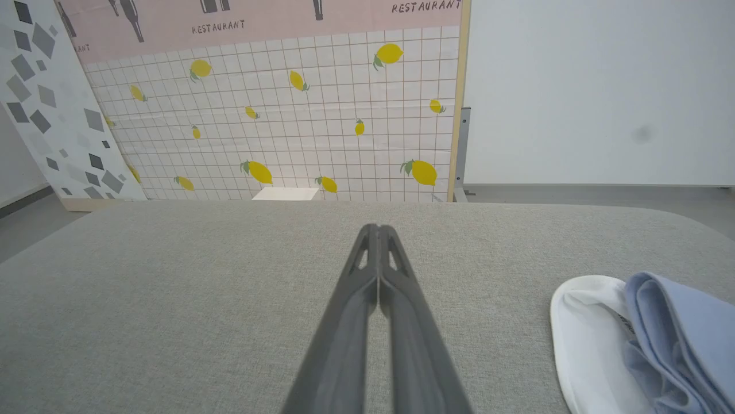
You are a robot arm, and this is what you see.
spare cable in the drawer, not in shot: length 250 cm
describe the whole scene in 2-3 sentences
Two grey gripper fingers reach from the bottom edge over a mostly empty grey, fabric-like surface. A folded pale blue-grey cloth rests on a white item at the lower right. Behind the surface are a white gridded panel with lemons and a pink strip reading RESTAURANT, a panel with grey diamond shapes at the left, and a plain white area at the right.
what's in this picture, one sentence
A gripper points out over a grey tabletop with folded bluish cloth on something white at the right and a lemon-print grid backdrop behind.
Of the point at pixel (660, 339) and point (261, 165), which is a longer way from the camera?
point (261, 165)
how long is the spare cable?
250 cm
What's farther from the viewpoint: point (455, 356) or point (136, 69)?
point (136, 69)
